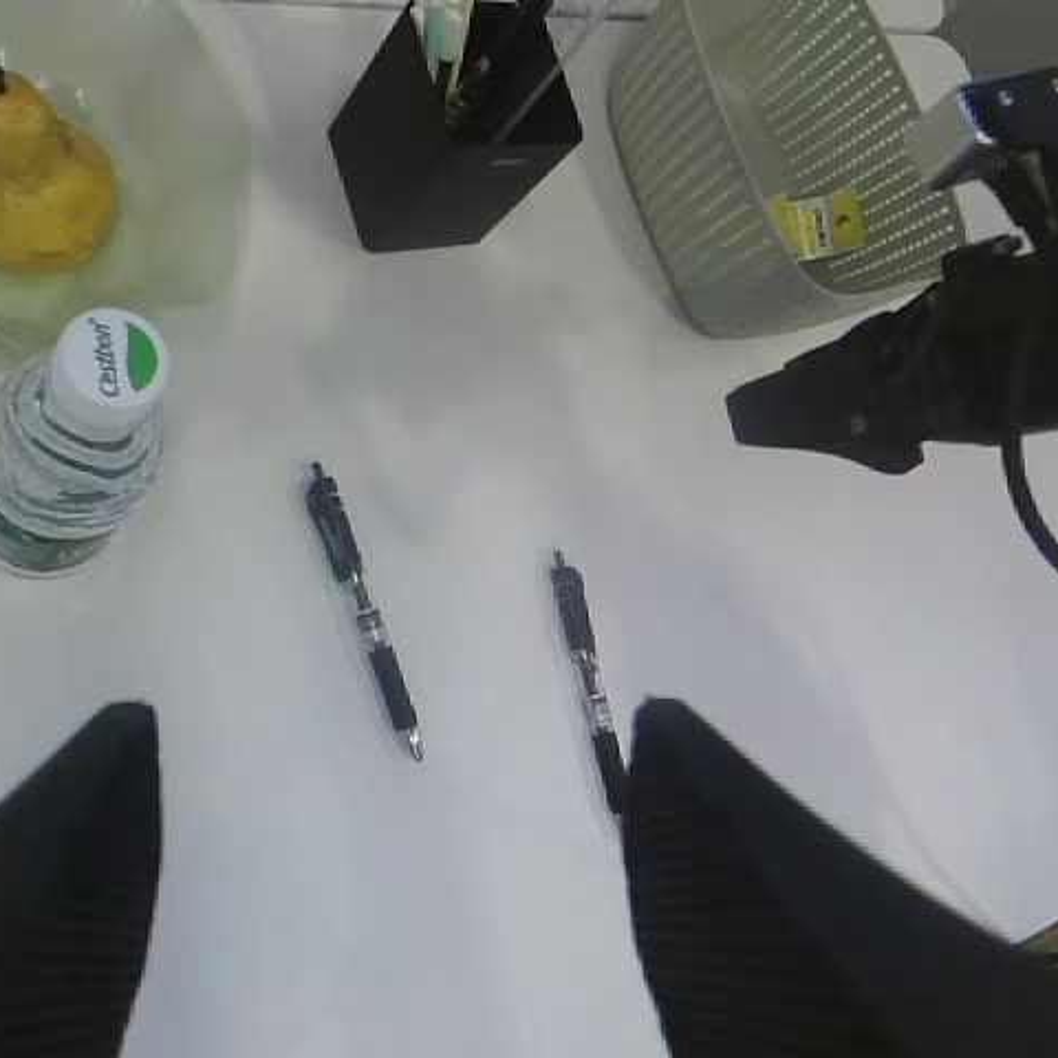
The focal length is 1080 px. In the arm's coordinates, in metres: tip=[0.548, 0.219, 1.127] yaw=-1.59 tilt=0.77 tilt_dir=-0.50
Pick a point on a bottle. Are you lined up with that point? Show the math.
Bottle: at (62, 457)
Where the gripper would land, going straight down: (12, 806)
Error right in the picture ~ -0.012 m (measured parallel to the ground, though from here the point appears right of the landing spot)
Error up in the picture ~ 0.102 m
Picture right, in the arm's axes = (cos(yaw), sin(yaw)) = (cos(-1.59), sin(-1.59)) = (-0.019, -1.000)
Picture up, in the arm's axes = (-sin(yaw), cos(yaw)) = (1.000, -0.019)
Move = error right * picture right + error up * picture up = -0.012 * (-0.019, -1.000) + 0.102 * (1.000, -0.019) = (0.102, 0.010) m
Target = tip + move = (0.548, 0.219) + (0.102, 0.010) = (0.650, 0.229) m
Length of the move = sqrt(0.102**2 + 0.010**2) = 0.102 m
Lined up (within 0.02 m)? 0.102 >= 0.02, so no
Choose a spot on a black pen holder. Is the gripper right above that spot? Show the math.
Black pen holder: at (426, 188)
Where the gripper would land, going straight down: (12, 806)
Error right in the picture ~ 0.151 m
Error up in the picture ~ 0.282 m
Picture right, in the arm's axes = (cos(yaw), sin(yaw)) = (cos(-1.59), sin(-1.59)) = (-0.019, -1.000)
Picture up, in the arm's axes = (-sin(yaw), cos(yaw)) = (1.000, -0.019)
Move = error right * picture right + error up * picture up = 0.151 * (-0.019, -1.000) + 0.282 * (1.000, -0.019) = (0.279, -0.156) m
Target = tip + move = (0.548, 0.219) + (0.279, -0.156) = (0.827, 0.063) m
Length of the move = sqrt(0.279**2 + (-0.156)**2) = 0.320 m
Lined up (within 0.02 m)? 0.320 >= 0.02, so no
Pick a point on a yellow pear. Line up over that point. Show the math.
Yellow pear: at (25, 188)
Where the gripper would land, going straight down: (12, 806)
Error right in the picture ~ -0.027 m
Error up in the picture ~ 0.237 m
Picture right, in the arm's axes = (cos(yaw), sin(yaw)) = (cos(-1.59), sin(-1.59)) = (-0.019, -1.000)
Picture up, in the arm's axes = (-sin(yaw), cos(yaw)) = (1.000, -0.019)
Move = error right * picture right + error up * picture up = -0.027 * (-0.019, -1.000) + 0.237 * (1.000, -0.019) = (0.238, 0.022) m
Target = tip + move = (0.548, 0.219) + (0.238, 0.022) = (0.786, 0.241) m
Length of the move = sqrt(0.238**2 + 0.022**2) = 0.239 m
Lined up already (within 0.02 m)? 0.239 >= 0.02, so no
